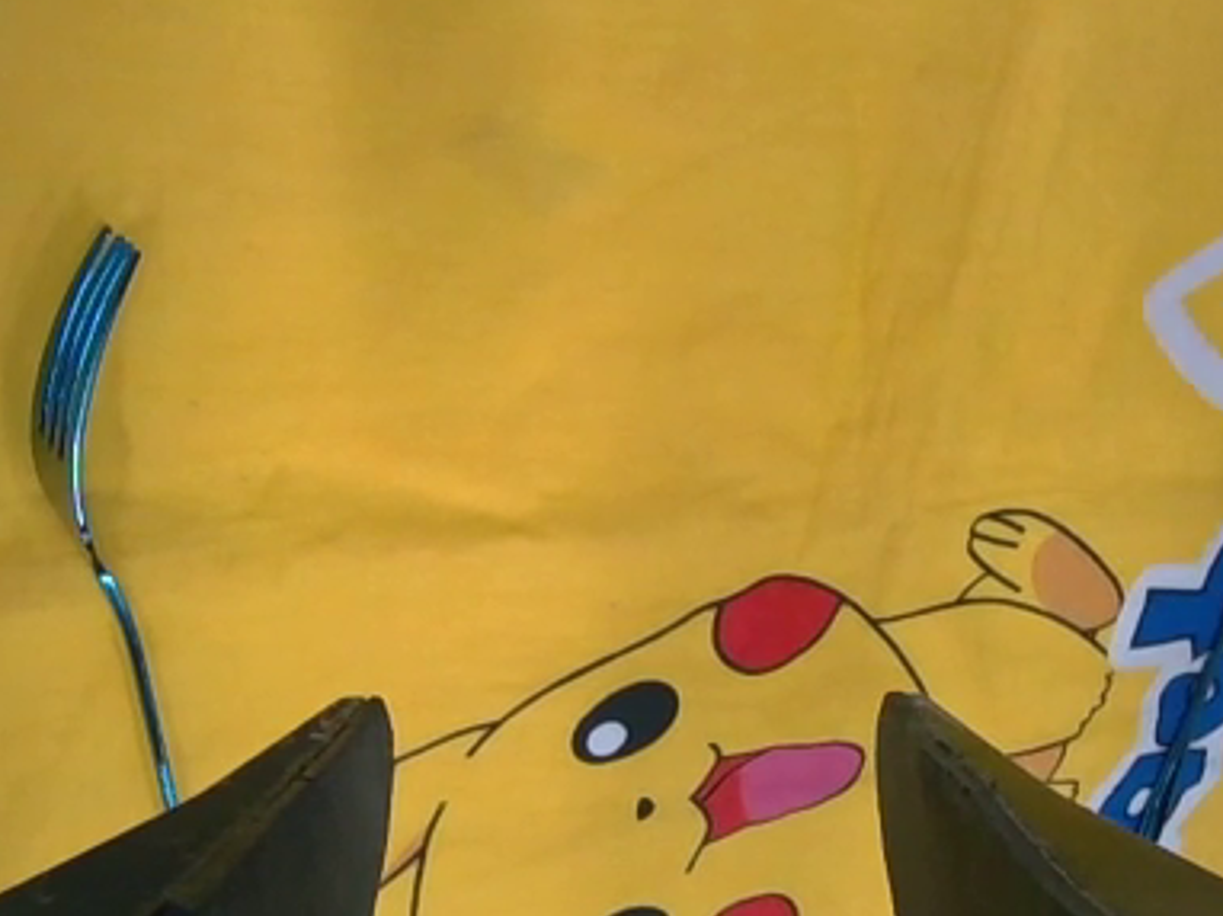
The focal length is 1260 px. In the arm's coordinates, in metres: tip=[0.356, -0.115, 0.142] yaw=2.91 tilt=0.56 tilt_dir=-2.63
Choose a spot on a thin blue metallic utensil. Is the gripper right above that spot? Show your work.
Thin blue metallic utensil: at (81, 331)
Spot straight below the gripper: (375, 391)
Error right in the picture: about -0.050 m
Error up in the picture: about 0.022 m
Picture right, in the arm's axes = (cos(yaw), sin(yaw)) = (cos(2.91), sin(2.91)) = (-0.973, 0.230)
Picture up, in the arm's axes = (-sin(yaw), cos(yaw)) = (-0.230, -0.973)
Move = error right * picture right + error up * picture up = -0.050 * (-0.973, 0.230) + 0.022 * (-0.230, -0.973) = (0.044, -0.033) m
Target = tip + move = (0.356, -0.115) + (0.044, -0.033) = (0.400, -0.148) m
Distance to move = sqrt(0.044^2 + (-0.033)^2) = 0.055 m
Lined up (within 0.02 m)? 0.055 >= 0.02, so no
